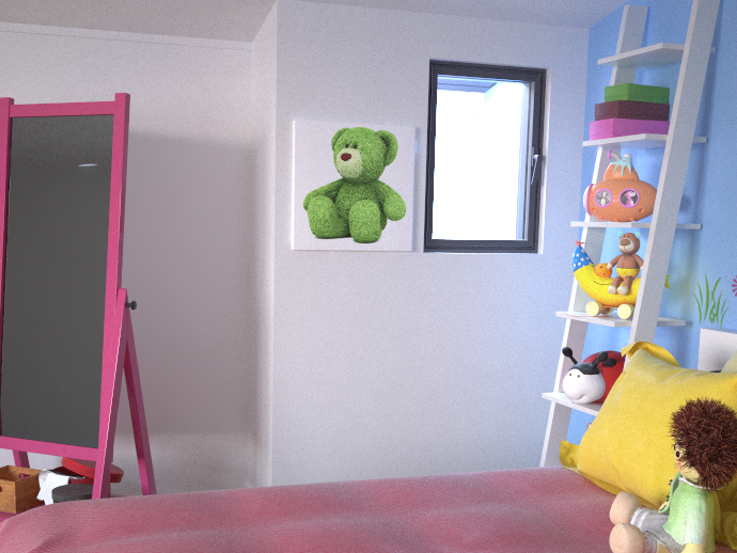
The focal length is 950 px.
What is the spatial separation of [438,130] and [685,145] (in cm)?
92

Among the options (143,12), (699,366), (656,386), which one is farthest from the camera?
(143,12)

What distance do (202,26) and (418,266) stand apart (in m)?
1.15

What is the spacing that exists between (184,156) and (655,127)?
1.65 meters

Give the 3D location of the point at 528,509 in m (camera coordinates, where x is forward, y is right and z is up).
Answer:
(2.15, 0.37, -0.53)

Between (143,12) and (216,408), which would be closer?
(143,12)

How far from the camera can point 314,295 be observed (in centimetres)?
334

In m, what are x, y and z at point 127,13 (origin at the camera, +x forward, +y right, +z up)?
(3.26, -0.82, 0.89)

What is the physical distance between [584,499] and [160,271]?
190cm

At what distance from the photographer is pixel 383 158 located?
11.1ft

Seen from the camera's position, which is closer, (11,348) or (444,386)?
(11,348)

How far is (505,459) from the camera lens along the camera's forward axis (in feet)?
12.0

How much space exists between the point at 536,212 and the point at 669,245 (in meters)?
0.77

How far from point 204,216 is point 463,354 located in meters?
1.10

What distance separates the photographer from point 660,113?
10.5ft

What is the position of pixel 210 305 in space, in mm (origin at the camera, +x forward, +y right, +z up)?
(3581, -600, -112)

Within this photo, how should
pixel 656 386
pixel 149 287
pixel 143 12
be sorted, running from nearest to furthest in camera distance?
pixel 656 386
pixel 143 12
pixel 149 287

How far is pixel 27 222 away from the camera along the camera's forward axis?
3.03 meters

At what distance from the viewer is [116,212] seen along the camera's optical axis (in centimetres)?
290

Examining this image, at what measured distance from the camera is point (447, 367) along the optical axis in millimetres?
3537

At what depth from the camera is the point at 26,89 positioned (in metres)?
3.31

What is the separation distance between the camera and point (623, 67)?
3291 millimetres
